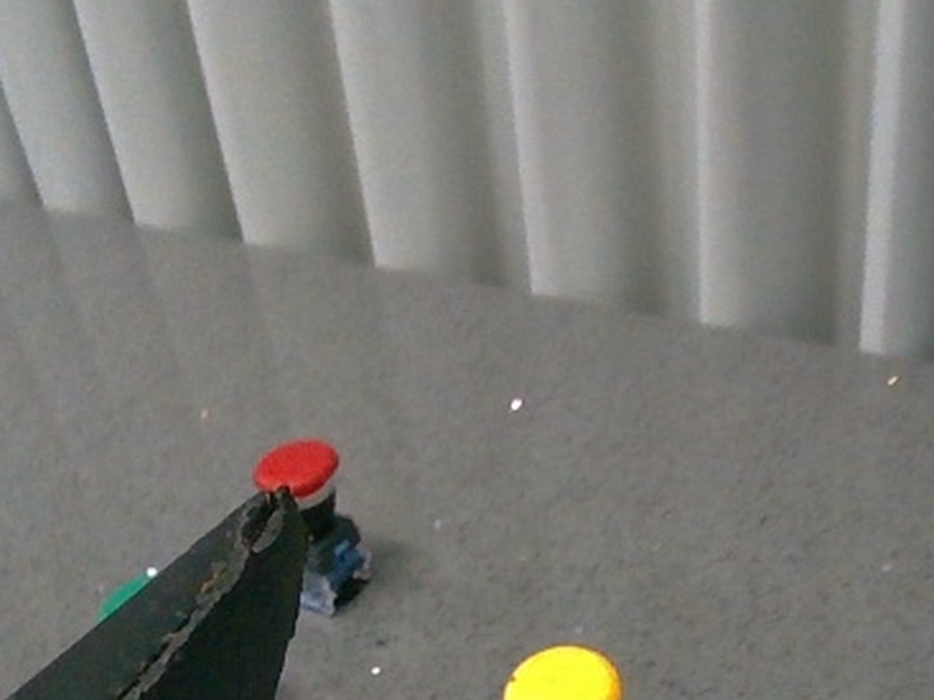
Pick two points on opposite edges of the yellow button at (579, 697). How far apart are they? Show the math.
Physical span ≈ 3.7 cm
Endpoints: (505, 697), (619, 697)
Apparent span = 619 - 505 = 114 px
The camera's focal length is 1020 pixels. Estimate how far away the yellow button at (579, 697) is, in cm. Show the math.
Depth = focal length · physical span / apparent span = 1020 · 3.7 / 114 = 33.1 cm
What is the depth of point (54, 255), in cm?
91.3
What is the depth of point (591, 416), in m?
0.61
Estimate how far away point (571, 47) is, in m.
0.68
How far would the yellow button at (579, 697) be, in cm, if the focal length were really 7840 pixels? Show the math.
Depth = focal length · physical span / apparent span = 7840 · 3.7 / 114 = 254.5 cm
